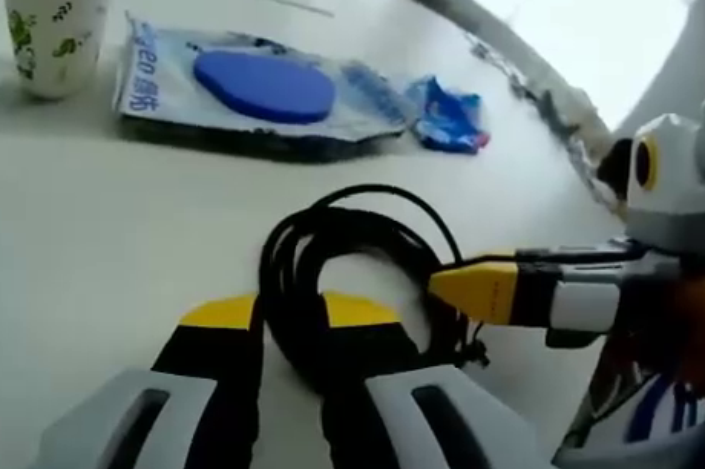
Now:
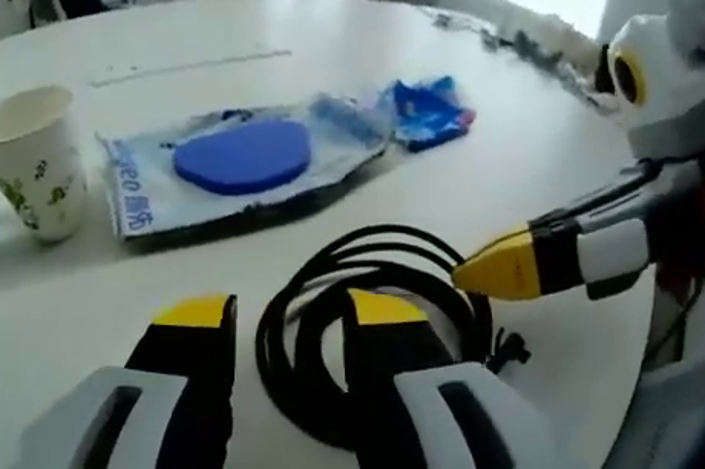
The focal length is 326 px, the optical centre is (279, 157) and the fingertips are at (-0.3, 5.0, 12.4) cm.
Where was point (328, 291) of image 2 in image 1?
[324, 237]
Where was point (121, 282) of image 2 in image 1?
[110, 163]
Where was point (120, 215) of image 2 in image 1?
[124, 92]
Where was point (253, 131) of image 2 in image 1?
[283, 66]
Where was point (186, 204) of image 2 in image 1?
[196, 105]
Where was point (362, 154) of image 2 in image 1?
[382, 126]
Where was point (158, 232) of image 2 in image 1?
[160, 120]
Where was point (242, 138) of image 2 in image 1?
[271, 68]
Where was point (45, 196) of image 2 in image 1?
[53, 45]
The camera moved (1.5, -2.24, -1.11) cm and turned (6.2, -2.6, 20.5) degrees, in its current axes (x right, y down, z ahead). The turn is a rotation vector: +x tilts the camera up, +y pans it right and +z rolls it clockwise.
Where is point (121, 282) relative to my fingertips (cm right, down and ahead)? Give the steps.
Same point in image 1: (110, 163)
Lens distortion: too large to triangulate
Depth by eye ≈ 15.4 cm
Right of the camera ≈ -8.6 cm
Down from the camera ≈ 6.9 cm
Offset = (right, down, depth) − fingertips = (-8.6, 6.9, 15.4) − (-0.3, 5.0, 12.4) = (-8.3, 1.9, 3.0) cm
Between the fingers? no
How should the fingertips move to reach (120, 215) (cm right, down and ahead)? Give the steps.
Same point in image 1: (124, 92)
Lens distortion: too large to triangulate
Depth by eye ≈ 17.1 cm
Right of the camera ≈ -9.2 cm
Down from the camera ≈ 3.4 cm
Offset = (right, down, depth) − fingertips = (-9.2, 3.4, 17.1) − (-0.3, 5.0, 12.4) = (-8.9, -1.6, 4.7) cm
Between the fingers? no
